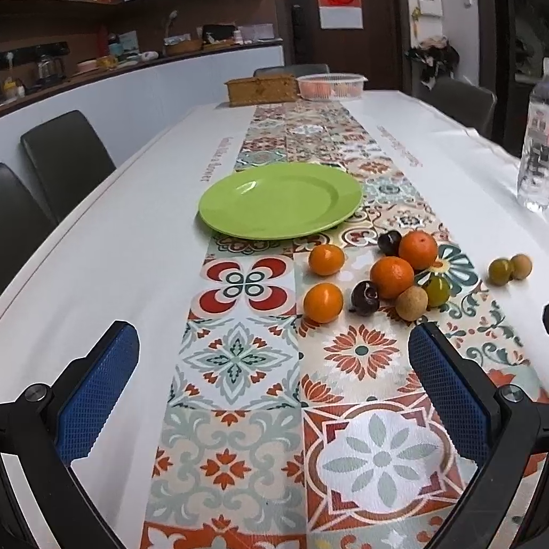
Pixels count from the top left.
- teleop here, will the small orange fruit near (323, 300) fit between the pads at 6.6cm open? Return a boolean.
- True
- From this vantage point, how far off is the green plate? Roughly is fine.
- 46cm.
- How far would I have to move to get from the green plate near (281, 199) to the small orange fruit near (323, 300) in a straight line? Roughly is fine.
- 22cm.
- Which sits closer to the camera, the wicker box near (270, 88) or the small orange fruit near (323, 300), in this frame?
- The small orange fruit.
